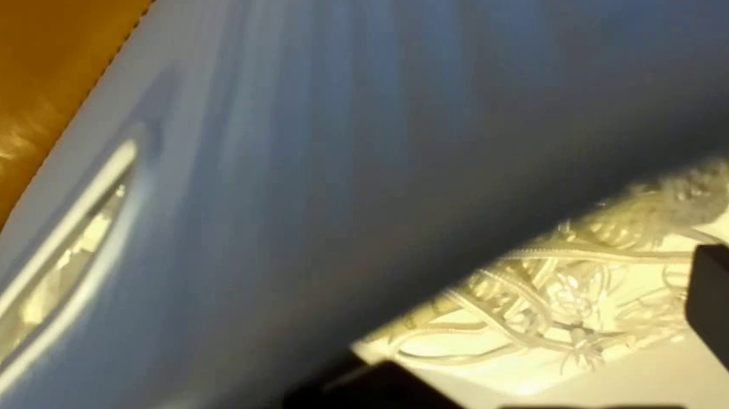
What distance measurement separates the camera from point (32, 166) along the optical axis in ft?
0.845

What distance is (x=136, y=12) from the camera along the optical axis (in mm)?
219

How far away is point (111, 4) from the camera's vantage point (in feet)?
0.713

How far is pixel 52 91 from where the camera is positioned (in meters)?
0.240

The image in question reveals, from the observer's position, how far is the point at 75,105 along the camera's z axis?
0.244m
